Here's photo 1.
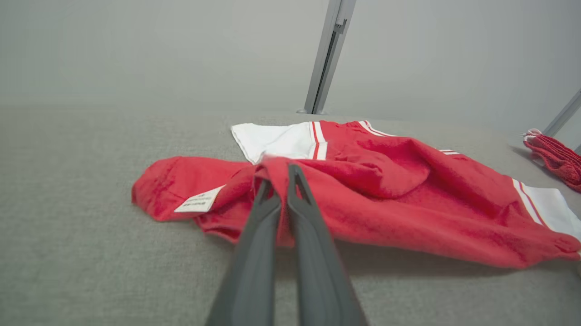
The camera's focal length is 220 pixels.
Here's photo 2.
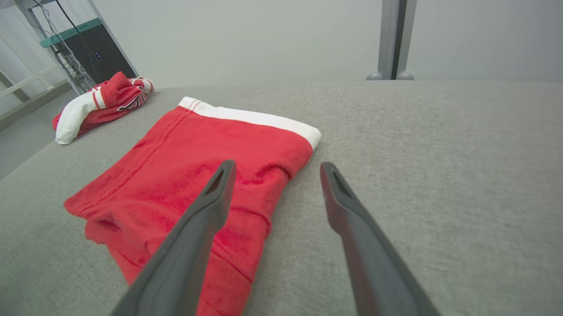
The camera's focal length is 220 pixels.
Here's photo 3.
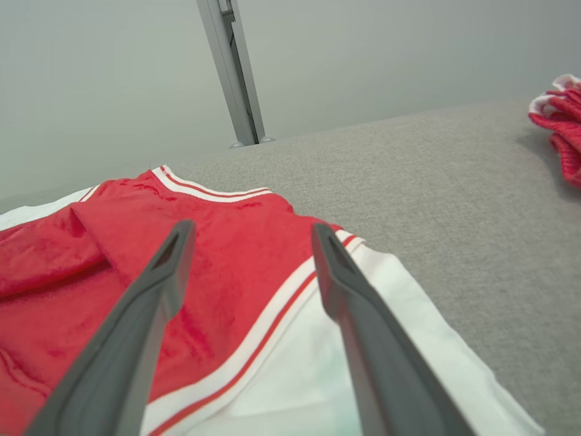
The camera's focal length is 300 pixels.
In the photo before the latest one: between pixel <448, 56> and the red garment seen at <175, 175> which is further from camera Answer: pixel <448, 56>
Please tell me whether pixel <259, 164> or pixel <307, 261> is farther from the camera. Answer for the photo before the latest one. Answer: It's pixel <259, 164>.
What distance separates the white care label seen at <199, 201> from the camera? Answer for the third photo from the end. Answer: About 167 mm from the camera.
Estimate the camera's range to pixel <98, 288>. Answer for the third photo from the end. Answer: Its depth is about 126 mm.
